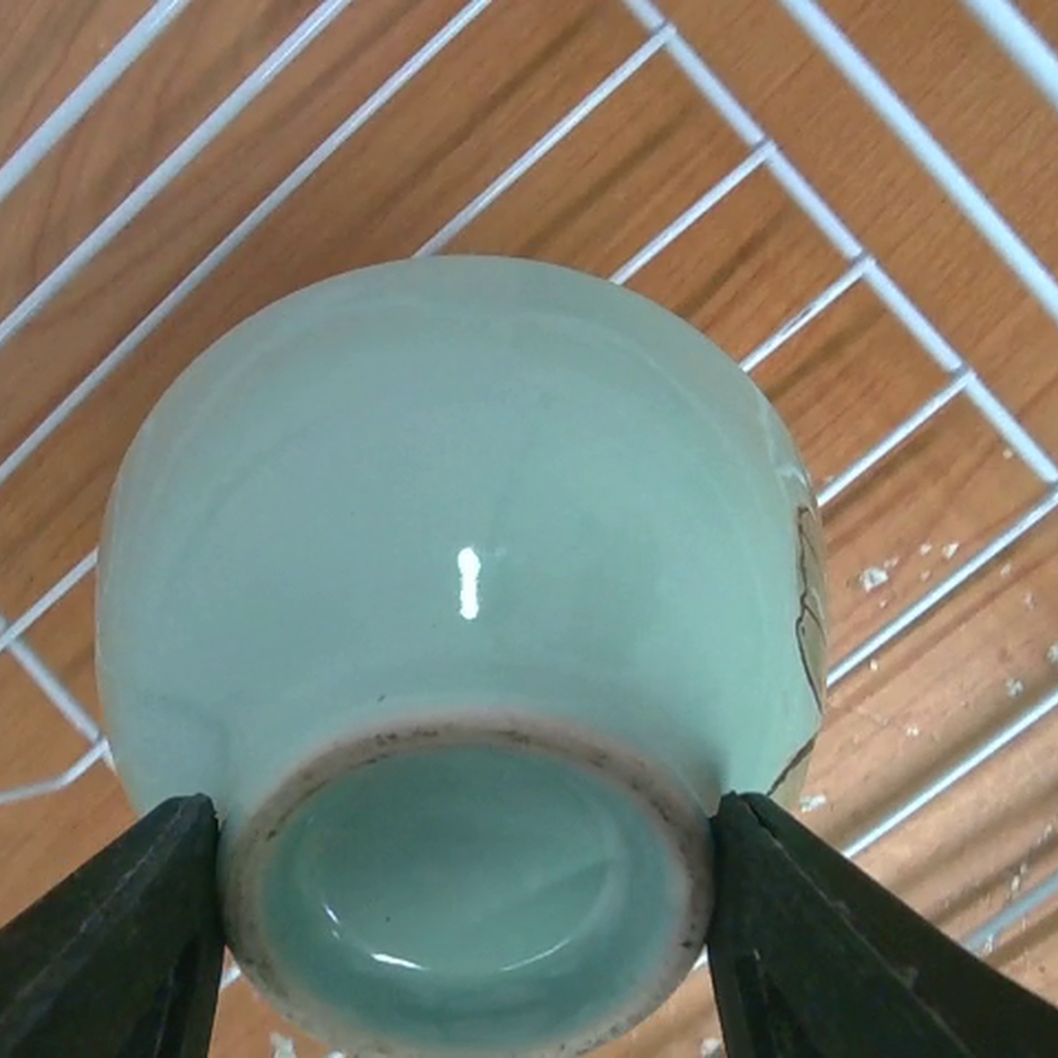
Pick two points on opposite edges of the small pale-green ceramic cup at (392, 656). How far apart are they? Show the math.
Real size: about 9.5 cm
Edges: (95, 656), (823, 656)
Size in pixels = 823 - 95 = 728 px
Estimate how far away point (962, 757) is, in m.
0.20
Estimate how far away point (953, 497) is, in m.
0.19
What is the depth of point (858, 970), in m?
0.06
